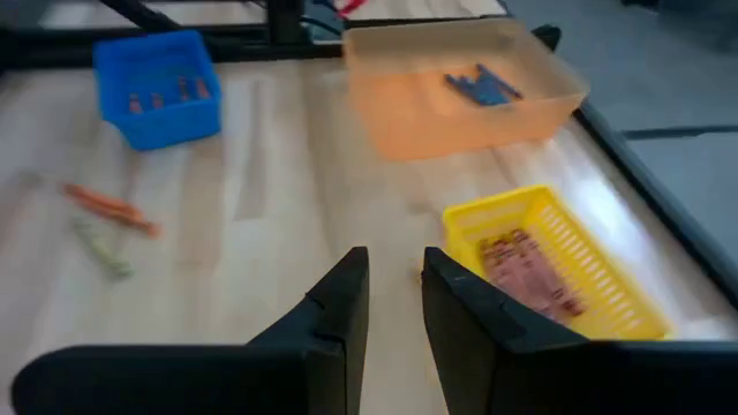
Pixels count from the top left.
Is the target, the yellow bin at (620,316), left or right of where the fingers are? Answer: Hmm, right.
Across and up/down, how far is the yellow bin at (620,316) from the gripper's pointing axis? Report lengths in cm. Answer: Shift 18.8 cm to the right and 12.8 cm down.
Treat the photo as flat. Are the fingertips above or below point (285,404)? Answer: The fingertips appear above point (285,404) in the photo.
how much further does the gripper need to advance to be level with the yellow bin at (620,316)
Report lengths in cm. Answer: Estimated 14.6 cm.
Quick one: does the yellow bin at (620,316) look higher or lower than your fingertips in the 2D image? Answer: In the 2D image, the yellow bin at (620,316) appears lower than the fingertips.
